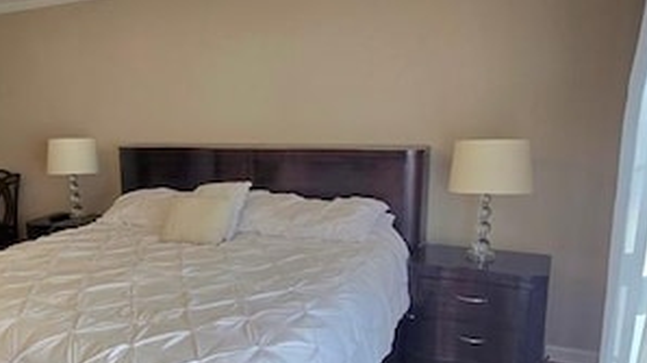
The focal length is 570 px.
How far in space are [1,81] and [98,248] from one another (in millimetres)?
2566

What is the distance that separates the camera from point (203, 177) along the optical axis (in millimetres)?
3657

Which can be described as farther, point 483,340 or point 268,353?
point 483,340

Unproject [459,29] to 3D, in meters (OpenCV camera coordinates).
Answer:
(0.68, -0.80, 3.35)

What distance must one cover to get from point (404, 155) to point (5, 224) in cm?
337

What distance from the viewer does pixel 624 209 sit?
2.15m

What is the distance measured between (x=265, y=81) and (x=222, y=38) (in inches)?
16.7

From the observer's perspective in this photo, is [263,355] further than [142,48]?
No

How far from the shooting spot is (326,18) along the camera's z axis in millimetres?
3542

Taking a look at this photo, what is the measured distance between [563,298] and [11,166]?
4167mm

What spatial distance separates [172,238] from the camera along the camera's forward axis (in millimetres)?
2970

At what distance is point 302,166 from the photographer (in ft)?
11.4

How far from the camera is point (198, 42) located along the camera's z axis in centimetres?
381

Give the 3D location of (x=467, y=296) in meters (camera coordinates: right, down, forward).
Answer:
(0.67, 0.57, 2.99)

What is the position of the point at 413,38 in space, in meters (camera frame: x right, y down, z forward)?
(0.45, -0.79, 3.42)

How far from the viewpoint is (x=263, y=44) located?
145 inches

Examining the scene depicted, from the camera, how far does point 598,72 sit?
318 centimetres

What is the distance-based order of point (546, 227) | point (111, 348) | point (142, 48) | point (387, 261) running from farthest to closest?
1. point (142, 48)
2. point (546, 227)
3. point (387, 261)
4. point (111, 348)

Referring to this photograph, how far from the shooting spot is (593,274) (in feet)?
10.8

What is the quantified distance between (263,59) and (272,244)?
1.34 meters

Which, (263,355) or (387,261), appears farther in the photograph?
(387,261)

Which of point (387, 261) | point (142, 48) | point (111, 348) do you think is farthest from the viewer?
point (142, 48)

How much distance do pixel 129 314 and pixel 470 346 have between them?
1809 mm
